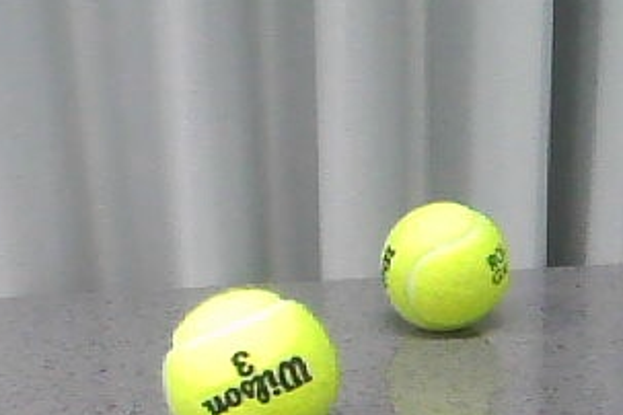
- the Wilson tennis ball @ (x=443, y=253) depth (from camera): 51.0 centimetres.
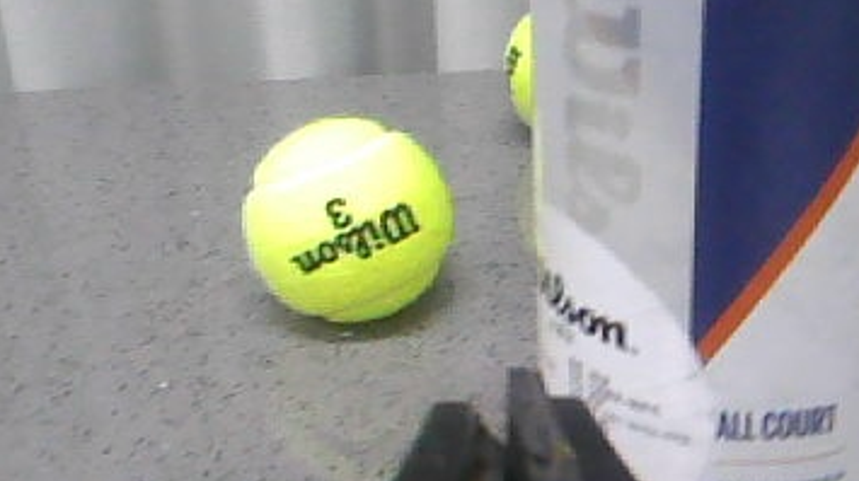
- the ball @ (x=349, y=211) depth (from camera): 36.3 centimetres.
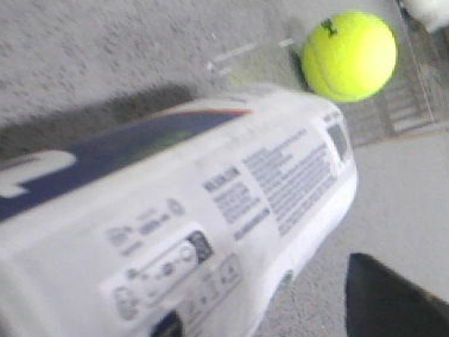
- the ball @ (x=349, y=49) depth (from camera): 39.5 centimetres.
